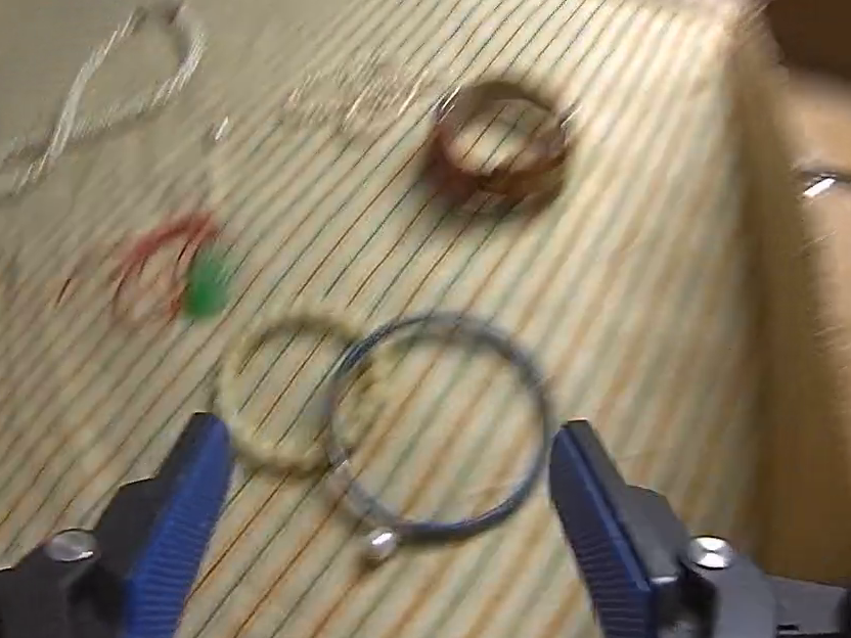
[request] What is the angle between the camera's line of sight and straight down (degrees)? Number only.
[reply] 29
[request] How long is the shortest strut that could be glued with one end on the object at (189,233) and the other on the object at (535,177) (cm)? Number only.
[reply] 8.6
